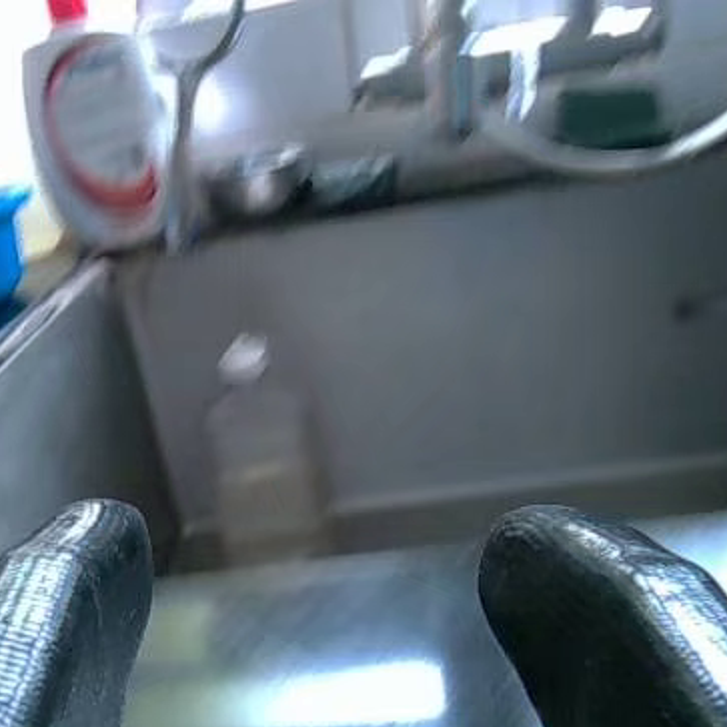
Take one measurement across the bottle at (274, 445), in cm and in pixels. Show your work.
Real size ≈ 6.9 cm
Edge pixels: (212, 455), (313, 440)
Size in pixels = √((313 − 212)² + (455 − 440)²) = 102 px
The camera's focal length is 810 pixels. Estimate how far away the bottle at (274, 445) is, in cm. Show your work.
Depth = focal length × real size / size in pixels = 810 × 6.9 / 102 = 54.8 cm
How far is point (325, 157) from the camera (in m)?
0.54
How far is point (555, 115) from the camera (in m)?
0.52
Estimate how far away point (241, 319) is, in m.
0.56
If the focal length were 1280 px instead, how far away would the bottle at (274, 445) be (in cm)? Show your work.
Depth = focal length × real size / size in pixels = 1280 × 6.9 / 102 = 86.6 cm
